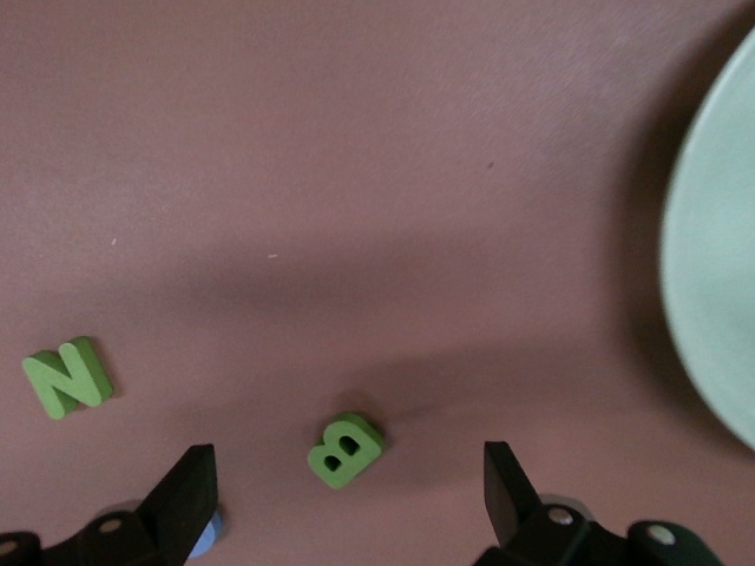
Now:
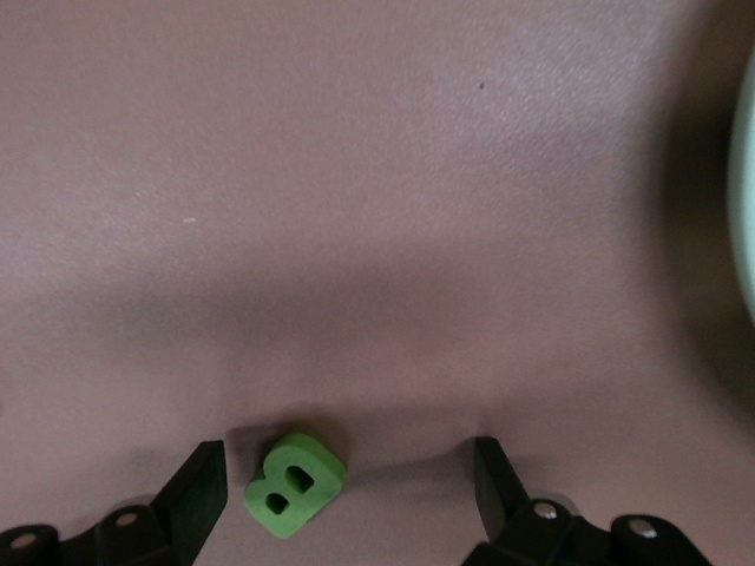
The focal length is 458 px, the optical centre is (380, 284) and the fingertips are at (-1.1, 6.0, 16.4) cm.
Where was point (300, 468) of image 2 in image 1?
[350, 438]
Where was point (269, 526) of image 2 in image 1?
[326, 480]
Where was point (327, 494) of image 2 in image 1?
[370, 457]
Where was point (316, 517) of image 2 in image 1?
[362, 473]
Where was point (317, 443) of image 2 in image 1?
[363, 420]
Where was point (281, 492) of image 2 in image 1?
[335, 455]
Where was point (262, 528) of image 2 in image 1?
[321, 481]
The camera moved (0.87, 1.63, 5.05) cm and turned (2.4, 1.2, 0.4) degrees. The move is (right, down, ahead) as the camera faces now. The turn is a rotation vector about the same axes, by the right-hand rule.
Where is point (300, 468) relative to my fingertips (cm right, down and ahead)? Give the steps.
Same point in image 1: (350, 438)
Lens distortion: small
Corrected for the turn = (350, 438) rotated by (-2.4, -1.2, -0.4) degrees = (341, 460)
Shift in x = 341 - 300 = 41 px
Pixels from centre = 341 - 380 = -39 px
Depth = (focal length * move right - pixels from centre * move ahead) / shift = (458 * 0.87 - (-39) * 5.05) / 41 = (398.46 - (-196.95)) / 41 = 595.41 / 41 = 14.5 cm
Right of the camera = (x - centre x) * depth / focal length = (300 - 380) * 14.5 / 458 = -2.5 cm
Down from the camera = (y - centre y) * depth / focal length = (468 - 284) * 14.5 / 458 = 5.8 cm
Offset = (right, down, depth) - fingertips = (-2.5, 5.8, 14.5) - (-1.1, 6.0, 16.4) = (-1.4, -0.2, -1.9) cm
Would the fingertips close on that exact spot? yes
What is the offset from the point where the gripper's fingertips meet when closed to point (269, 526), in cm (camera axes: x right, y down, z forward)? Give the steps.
Same point in image 1: (326, 480)
Lens distortion: small
Corrected for the turn = (326, 480) rotated by (-2.4, -1.2, -0.4) degrees = (317, 504)
Shift in x = 317 - 269 = 48 px
Pixels from centre = 317 - 380 = -63 px
Depth = (focal length * move right - pixels from centre * move ahead) / shift = (458 * 0.87 - (-63) * 5.05) / 48 = (398.46 - (-318.15)) / 48 = 716.61 / 48 = 14.9 cm
Right of the camera = (x - centre x) * depth / focal length = (269 - 380) * 14.9 / 458 = -3.6 cm
Down from the camera = (y - centre y) * depth / focal length = (526 - 284) * 14.9 / 458 = 7.9 cm
Offset = (right, down, depth) - fingertips = (-3.6, 7.9, 14.9) - (-1.1, 6.0, 16.4) = (-2.5, 1.9, -1.5) cm
Would the fingertips close on that exact spot? maybe
